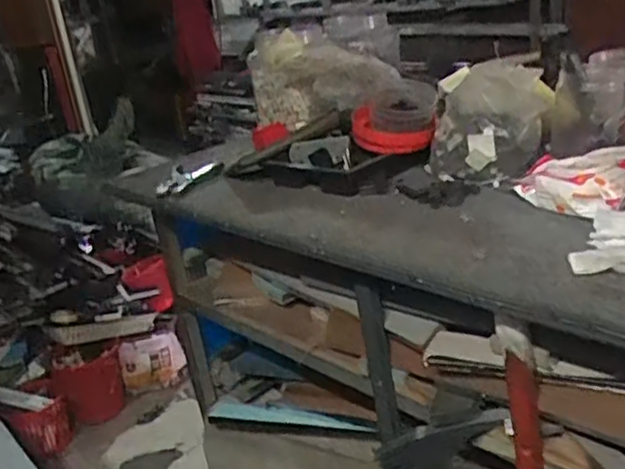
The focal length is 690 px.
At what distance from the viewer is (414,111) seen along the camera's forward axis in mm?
1113

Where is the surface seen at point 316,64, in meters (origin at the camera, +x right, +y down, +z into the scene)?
(0.007, -0.296, 1.200)

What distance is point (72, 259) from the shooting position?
215.1 centimetres

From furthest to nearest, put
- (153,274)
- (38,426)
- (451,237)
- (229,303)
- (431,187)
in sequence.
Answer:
1. (153,274)
2. (38,426)
3. (229,303)
4. (431,187)
5. (451,237)

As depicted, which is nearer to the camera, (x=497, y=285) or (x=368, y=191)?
(x=497, y=285)

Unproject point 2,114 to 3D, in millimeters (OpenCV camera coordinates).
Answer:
(-1203, -467, 2708)

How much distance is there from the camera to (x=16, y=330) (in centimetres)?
205.7

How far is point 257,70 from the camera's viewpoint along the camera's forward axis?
1278 millimetres

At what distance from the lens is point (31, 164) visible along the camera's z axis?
87.72 inches

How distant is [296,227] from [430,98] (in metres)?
0.337

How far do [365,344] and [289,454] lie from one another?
1.331 ft

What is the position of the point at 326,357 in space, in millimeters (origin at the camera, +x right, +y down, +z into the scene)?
(23, 196, 1101)

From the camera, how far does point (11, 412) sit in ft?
6.637

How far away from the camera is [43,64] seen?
104.70 inches

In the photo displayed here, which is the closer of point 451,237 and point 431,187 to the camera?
point 451,237

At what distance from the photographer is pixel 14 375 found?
2047mm

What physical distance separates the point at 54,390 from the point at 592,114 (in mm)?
1759

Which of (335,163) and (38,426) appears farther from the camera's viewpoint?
(38,426)

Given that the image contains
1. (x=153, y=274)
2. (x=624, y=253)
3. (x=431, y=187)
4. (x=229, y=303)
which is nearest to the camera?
(x=624, y=253)

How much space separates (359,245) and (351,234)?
1.19 inches

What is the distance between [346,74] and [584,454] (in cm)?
65.7

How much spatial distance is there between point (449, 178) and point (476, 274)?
0.306 m

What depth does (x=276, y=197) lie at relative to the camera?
109.6cm
